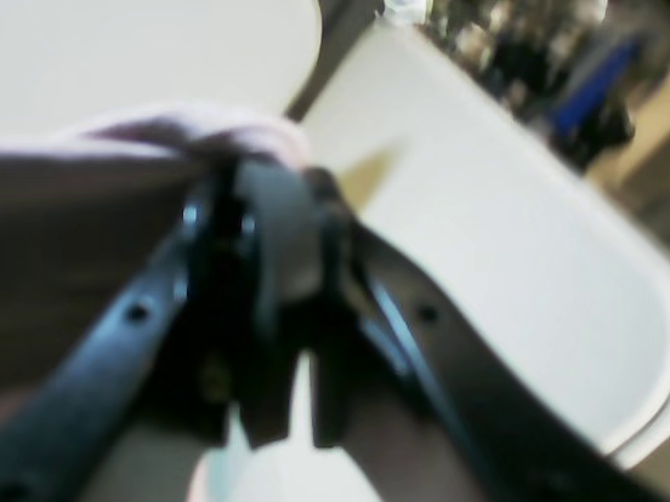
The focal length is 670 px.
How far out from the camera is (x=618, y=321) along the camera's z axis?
392mm

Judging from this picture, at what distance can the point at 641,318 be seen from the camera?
0.383 metres

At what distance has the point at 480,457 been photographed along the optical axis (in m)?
0.062

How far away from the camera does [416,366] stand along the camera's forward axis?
0.074 metres

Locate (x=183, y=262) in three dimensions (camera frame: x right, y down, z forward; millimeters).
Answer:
(-21, 2, 92)

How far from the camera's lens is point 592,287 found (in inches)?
16.42

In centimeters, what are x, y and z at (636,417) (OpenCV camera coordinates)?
(15.6, 8.7, 35.6)

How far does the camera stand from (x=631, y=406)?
35.9 cm

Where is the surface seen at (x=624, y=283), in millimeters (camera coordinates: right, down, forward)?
(169, 19, 403)

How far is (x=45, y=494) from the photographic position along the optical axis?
0.055 metres

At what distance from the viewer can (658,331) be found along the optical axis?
371 mm

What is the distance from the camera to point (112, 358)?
74 millimetres
